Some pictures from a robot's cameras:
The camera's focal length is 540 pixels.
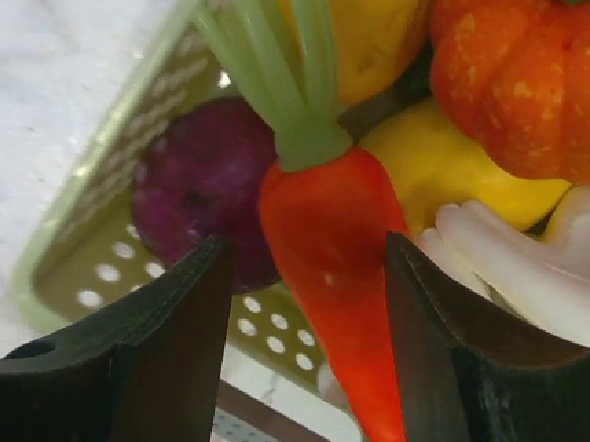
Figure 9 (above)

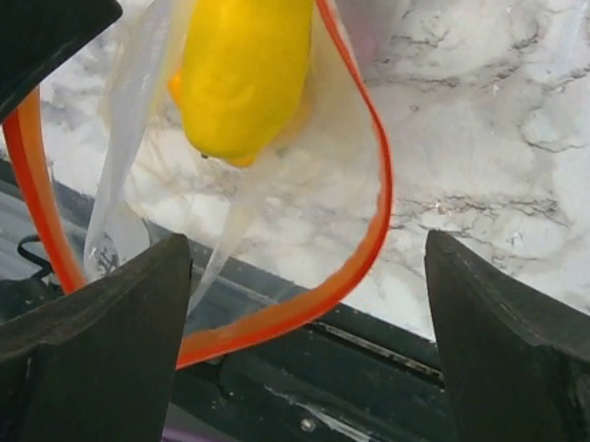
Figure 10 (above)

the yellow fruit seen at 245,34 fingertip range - 13.0 cm
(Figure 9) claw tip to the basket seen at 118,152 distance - 6.8 cm
